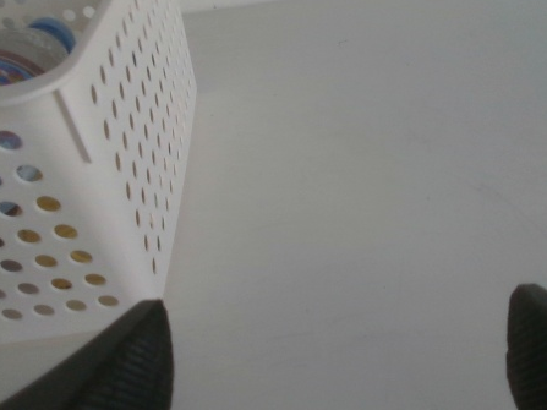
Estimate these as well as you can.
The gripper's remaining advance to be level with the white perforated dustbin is 0.11 m.
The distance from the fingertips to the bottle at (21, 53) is 0.29 m.
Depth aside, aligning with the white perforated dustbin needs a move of 0.11 m to the left and 0.01 m up.
